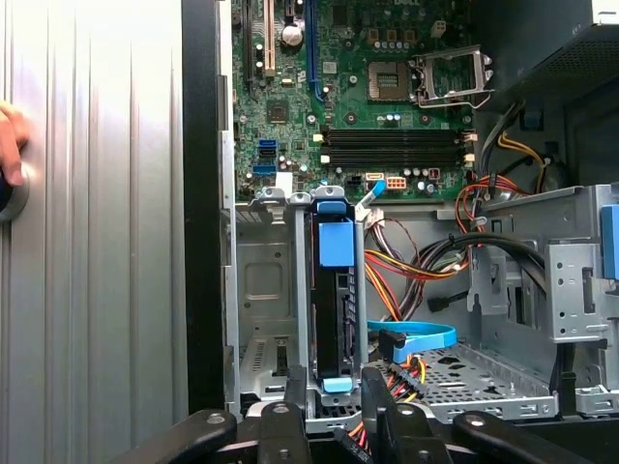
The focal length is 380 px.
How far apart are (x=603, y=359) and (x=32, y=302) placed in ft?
1.56

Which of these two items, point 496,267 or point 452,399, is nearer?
point 452,399

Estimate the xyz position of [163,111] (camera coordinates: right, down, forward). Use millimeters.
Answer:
(-148, -128, 387)

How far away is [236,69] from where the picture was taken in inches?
14.75

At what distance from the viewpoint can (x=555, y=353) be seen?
0.924 ft

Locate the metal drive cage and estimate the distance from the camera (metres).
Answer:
(262, 291), 0.383 metres

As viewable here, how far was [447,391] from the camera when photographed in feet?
0.87

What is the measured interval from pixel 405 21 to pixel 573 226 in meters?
0.26

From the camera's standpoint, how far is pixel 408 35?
38.1 cm

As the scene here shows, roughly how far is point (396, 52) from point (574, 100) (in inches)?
7.30

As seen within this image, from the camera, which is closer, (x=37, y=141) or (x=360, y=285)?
(x=360, y=285)

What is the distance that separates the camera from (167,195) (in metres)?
0.39

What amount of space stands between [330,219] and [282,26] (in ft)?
0.81

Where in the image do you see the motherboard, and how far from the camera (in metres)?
(368, 87), 0.382 metres

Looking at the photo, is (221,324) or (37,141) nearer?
(221,324)

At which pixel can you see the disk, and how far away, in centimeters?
[338,301], 23.5 centimeters

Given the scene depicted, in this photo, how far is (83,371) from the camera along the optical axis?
371 mm

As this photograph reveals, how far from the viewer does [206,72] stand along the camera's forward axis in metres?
0.21

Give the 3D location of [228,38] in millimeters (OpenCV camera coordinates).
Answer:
(-47, -117, 223)

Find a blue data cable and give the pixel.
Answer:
[416,338]

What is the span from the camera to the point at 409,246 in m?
0.39
